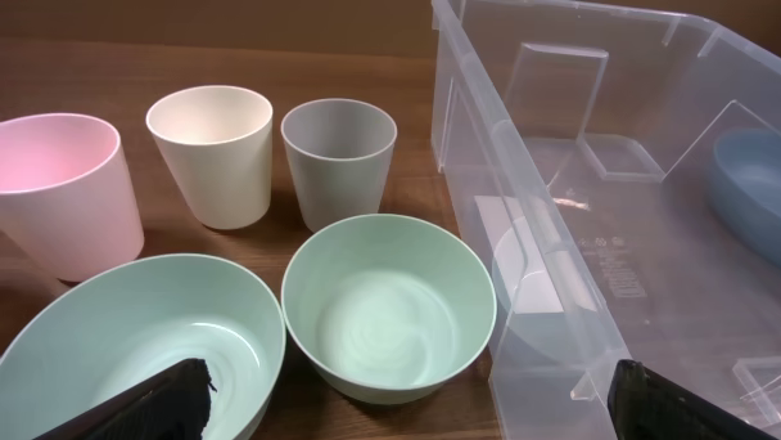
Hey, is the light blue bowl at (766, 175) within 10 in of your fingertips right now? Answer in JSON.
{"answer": false}
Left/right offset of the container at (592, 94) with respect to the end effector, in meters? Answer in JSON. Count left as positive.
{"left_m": -0.187}
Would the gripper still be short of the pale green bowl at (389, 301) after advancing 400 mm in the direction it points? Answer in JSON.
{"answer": false}
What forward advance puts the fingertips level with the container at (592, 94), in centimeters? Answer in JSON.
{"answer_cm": 37.9}
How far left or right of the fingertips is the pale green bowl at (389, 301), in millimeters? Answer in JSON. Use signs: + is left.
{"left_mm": 15}
